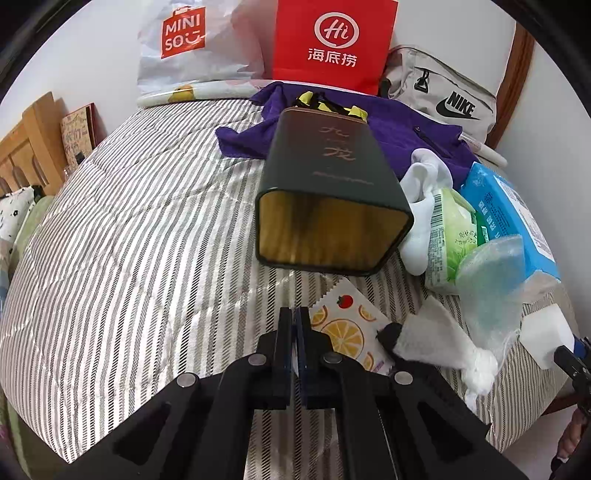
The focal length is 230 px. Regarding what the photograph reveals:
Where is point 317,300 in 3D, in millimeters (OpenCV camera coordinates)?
(15, 27, 136)

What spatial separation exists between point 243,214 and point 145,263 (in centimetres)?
8.2

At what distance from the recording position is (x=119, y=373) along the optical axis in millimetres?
92

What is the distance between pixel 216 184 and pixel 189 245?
2.74 inches

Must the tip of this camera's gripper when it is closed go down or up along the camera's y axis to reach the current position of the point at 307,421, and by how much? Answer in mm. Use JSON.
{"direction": "down", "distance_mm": 51}

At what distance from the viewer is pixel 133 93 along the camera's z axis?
0.384 metres

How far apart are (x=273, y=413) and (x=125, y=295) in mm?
117

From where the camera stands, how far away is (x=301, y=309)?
4.63 inches

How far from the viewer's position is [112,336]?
10.3 cm

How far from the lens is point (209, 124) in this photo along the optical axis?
0.257 metres

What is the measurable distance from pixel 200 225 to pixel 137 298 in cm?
7.1

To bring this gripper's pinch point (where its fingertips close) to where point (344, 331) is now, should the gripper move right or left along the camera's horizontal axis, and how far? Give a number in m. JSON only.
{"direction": "right", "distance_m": 0.031}

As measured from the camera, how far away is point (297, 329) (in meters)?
0.104

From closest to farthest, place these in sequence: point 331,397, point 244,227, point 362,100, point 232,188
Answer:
point 331,397
point 244,227
point 232,188
point 362,100

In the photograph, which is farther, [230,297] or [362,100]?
[362,100]

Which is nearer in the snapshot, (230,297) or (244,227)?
(230,297)

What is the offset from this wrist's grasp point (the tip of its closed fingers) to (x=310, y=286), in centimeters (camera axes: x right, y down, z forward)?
(1.2, -1.6, 1.0)

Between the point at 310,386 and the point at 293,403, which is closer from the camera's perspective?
the point at 310,386

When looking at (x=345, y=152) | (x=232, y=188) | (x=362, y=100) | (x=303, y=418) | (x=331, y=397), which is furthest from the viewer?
(x=362, y=100)

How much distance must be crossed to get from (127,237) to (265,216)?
0.401 ft

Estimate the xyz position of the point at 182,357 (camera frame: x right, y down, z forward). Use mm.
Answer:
(-61, 56, 106)

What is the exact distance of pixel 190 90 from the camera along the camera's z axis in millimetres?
288

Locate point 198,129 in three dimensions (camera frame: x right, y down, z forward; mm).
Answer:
(-124, -169, 250)

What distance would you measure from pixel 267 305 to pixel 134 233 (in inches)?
4.80

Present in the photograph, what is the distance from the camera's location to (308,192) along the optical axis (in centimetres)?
9.6

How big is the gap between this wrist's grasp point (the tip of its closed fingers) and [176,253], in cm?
8.9

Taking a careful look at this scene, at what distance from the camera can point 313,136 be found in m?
0.126
